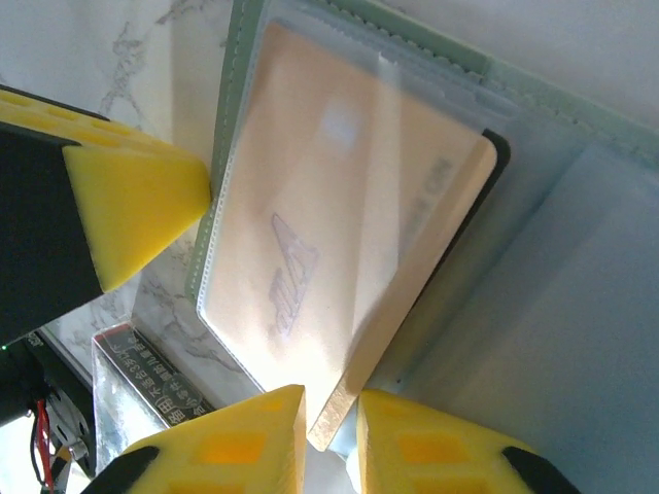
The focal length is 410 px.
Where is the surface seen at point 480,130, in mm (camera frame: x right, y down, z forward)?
(23, -18, 61)

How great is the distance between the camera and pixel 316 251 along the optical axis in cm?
8.6

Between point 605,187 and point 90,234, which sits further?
point 90,234

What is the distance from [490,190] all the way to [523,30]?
0.026 meters

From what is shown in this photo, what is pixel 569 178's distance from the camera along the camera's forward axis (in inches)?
2.58

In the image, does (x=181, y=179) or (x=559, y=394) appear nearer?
(x=559, y=394)

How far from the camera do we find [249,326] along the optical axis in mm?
108

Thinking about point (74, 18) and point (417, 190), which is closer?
point (417, 190)

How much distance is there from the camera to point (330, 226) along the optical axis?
8.2 cm

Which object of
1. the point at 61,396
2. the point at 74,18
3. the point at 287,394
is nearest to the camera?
the point at 287,394

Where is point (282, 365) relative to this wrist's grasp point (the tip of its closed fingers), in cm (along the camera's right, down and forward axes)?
(-1.2, -0.7, 0.9)

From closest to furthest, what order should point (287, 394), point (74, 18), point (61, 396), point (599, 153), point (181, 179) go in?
point (599, 153), point (287, 394), point (181, 179), point (74, 18), point (61, 396)

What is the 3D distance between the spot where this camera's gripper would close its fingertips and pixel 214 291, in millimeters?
47

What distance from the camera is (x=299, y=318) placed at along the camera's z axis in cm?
9.4

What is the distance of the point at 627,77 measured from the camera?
0.058 meters

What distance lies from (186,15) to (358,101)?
0.068 m

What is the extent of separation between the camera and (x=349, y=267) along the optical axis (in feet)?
0.265

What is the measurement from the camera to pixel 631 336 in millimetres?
66

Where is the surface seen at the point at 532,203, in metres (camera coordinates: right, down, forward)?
(0.035, -0.008, 0.070)

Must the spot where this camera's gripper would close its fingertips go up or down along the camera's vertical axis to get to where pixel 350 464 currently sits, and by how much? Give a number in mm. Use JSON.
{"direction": "down", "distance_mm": 24}

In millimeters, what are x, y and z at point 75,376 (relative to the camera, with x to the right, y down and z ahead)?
(-165, 82, 261)

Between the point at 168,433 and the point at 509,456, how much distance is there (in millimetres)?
55

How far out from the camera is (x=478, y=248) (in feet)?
0.255

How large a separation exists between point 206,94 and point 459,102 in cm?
7.6

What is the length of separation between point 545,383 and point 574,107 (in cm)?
5.0

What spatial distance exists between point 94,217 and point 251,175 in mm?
36

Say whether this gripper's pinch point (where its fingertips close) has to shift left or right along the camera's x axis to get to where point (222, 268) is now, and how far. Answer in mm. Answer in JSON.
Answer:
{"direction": "left", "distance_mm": 29}
